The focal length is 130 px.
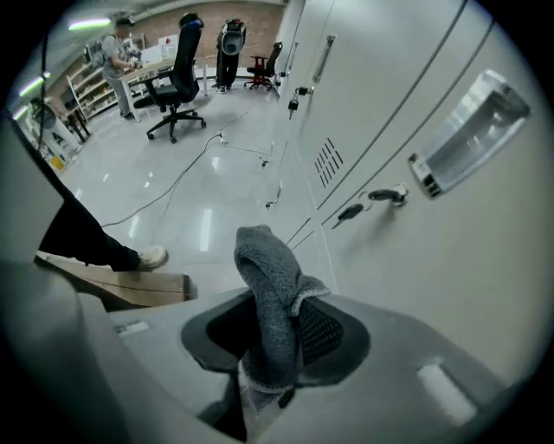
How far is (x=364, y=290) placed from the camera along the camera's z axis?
0.134m

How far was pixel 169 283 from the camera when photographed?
452mm

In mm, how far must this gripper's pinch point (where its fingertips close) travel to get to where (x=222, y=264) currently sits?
599

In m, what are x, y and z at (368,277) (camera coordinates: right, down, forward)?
(0.110, 0.066, 0.131)

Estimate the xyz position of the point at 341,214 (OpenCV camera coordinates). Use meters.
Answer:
(0.066, -0.008, 0.125)

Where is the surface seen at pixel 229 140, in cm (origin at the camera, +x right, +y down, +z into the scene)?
(-43.3, -76.3, 105.5)

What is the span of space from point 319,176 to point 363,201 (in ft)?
0.361

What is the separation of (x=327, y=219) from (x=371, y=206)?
90mm

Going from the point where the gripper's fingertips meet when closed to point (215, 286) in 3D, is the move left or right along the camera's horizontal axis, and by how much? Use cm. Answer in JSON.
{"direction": "left", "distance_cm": 28.8}

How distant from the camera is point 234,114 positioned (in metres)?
1.315

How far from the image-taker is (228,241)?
0.676 meters

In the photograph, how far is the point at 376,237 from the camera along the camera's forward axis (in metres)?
0.123

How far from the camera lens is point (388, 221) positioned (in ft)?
0.354

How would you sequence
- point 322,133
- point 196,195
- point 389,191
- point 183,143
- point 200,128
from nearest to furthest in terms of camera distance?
point 389,191 → point 322,133 → point 196,195 → point 183,143 → point 200,128

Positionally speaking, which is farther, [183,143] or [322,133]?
[183,143]

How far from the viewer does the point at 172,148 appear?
36.01 inches

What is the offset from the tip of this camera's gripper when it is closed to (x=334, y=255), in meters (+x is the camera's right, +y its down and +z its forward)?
(0.100, 0.000, 0.091)

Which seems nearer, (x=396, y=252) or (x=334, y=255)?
(x=396, y=252)

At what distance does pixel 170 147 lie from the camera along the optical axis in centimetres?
91.7

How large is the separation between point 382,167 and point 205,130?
156.4 centimetres

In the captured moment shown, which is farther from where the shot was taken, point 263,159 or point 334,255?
point 263,159

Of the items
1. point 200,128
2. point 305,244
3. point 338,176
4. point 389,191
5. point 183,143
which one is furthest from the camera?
point 200,128

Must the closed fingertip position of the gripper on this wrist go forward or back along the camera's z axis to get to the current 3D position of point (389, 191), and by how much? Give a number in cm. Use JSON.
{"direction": "back", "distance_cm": 2.2}

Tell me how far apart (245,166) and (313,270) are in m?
0.909

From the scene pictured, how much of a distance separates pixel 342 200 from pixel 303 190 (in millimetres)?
137

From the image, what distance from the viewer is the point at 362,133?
0.121 m

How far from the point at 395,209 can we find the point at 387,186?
2.4 centimetres
